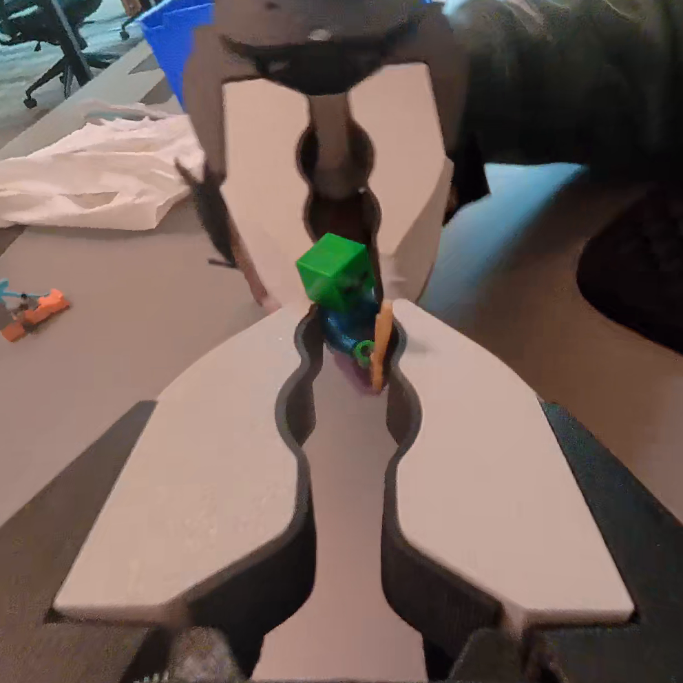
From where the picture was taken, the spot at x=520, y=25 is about 10.9 inches away.
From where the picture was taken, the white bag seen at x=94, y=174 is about 18.1 inches away.
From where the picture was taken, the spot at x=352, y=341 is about 5.2 inches away.
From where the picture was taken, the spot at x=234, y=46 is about 7.3 inches away.
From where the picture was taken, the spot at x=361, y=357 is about 5.1 inches away.
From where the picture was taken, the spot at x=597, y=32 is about 11.1 inches away.
